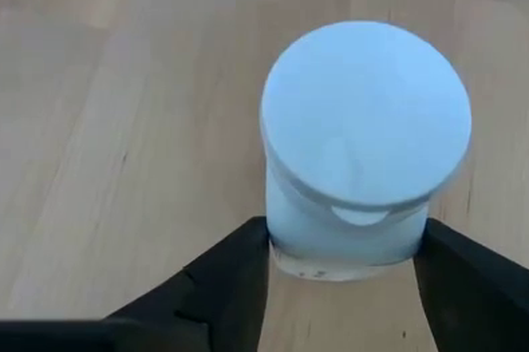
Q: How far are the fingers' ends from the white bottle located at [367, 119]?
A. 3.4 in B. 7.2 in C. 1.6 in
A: C
